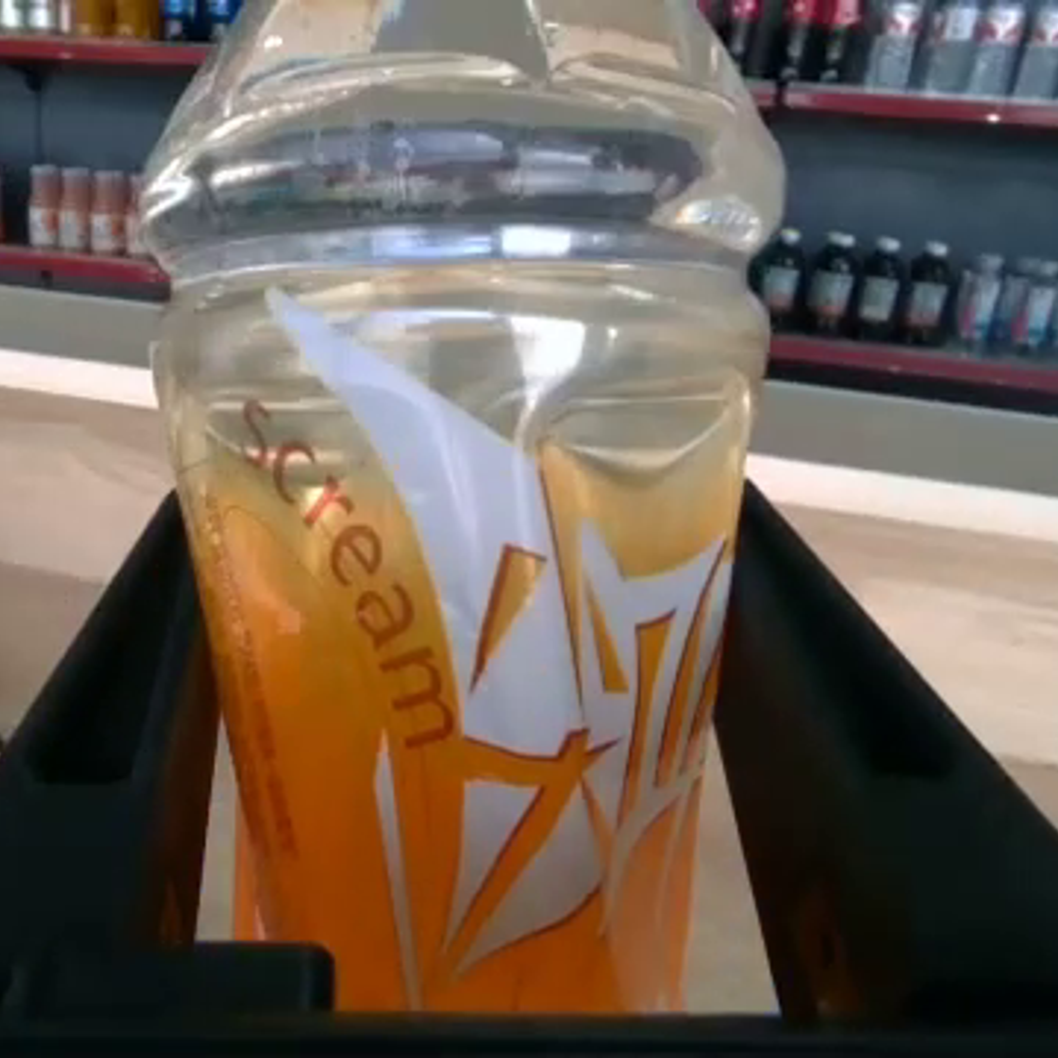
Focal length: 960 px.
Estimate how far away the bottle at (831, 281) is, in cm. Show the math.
Actual size ≈ 17.3 cm
Edges: (825, 334), (838, 235)
Size in pixels = sqrt((838 - 825)^2 + (334 - 235)^2) = 100 px
Depth = focal length * actual size / size in pixels = 960 * 17.3 / 100 = 166.1 cm
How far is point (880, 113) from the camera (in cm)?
155.3
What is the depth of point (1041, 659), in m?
0.466
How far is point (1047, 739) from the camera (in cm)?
48.7
